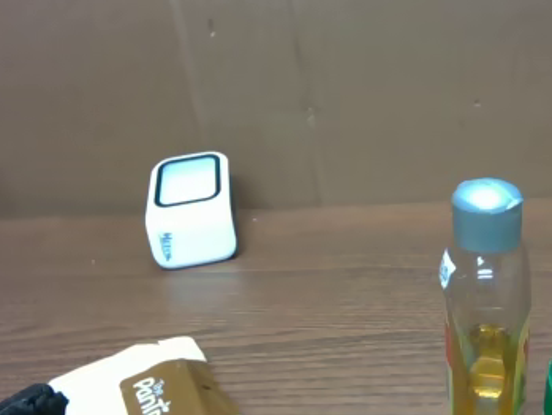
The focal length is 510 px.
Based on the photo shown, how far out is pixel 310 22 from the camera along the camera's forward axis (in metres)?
0.569

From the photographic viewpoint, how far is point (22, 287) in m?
0.592

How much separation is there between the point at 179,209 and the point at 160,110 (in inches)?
7.11

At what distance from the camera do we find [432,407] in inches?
12.47

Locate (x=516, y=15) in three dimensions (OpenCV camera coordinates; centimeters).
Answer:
(24.2, -19.4, 49.7)

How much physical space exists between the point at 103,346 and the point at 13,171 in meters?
0.445

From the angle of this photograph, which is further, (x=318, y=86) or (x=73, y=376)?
(x=318, y=86)

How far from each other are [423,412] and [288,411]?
89mm

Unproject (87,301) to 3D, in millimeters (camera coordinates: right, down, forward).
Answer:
(-186, 95, 534)

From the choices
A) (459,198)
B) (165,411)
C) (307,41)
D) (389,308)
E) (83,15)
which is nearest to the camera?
(459,198)

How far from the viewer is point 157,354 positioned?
39.2 cm

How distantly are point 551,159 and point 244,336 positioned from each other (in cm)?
38.5

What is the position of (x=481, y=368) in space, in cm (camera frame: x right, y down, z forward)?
(10.0, 7.8, 23.6)

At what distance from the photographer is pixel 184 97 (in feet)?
2.153

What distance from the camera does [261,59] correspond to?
0.604 meters

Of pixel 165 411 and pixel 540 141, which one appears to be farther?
pixel 540 141

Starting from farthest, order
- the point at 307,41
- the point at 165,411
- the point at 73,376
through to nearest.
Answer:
the point at 307,41
the point at 73,376
the point at 165,411

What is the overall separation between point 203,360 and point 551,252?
327mm

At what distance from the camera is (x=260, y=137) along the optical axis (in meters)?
0.645

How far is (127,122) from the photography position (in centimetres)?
69.7

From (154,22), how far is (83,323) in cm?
35.3

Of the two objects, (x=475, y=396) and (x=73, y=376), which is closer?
(x=475, y=396)

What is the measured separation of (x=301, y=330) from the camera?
42.2 cm
